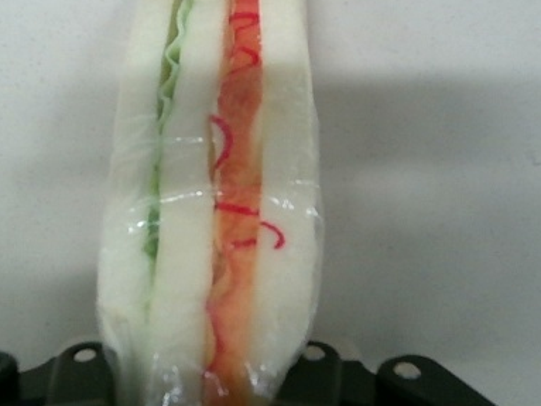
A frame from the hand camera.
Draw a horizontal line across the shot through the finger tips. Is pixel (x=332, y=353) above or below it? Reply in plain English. Pixel (x=332, y=353) appears below the finger tips in the shot.
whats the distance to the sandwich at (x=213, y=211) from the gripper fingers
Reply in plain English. Measured at the fingertips, my distance to the sandwich at (x=213, y=211) is 5.8 centimeters.
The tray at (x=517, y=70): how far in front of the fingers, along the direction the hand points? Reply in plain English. The approach depth from the fingertips to the tray at (x=517, y=70) is about 3.6 centimeters.
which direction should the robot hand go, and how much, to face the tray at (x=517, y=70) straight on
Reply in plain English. Aligning the claw with the tray at (x=517, y=70) in the gripper frame takes 9.9 centimeters right and 6.9 centimeters up.
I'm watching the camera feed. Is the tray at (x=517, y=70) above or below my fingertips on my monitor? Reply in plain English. In the 2D image, the tray at (x=517, y=70) is above the fingertips.
